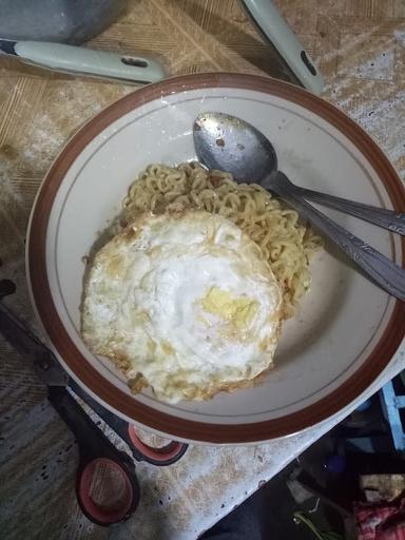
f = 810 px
Q1. At what distance from the camera does the scissors handle at x=98, y=466 appear?
A1. 518 millimetres

Q2. At what distance from the camera does the egg yolk appear?
A2. 462 millimetres

Q3. At what distance from the camera does the fried egg appear?
A3. 462 millimetres

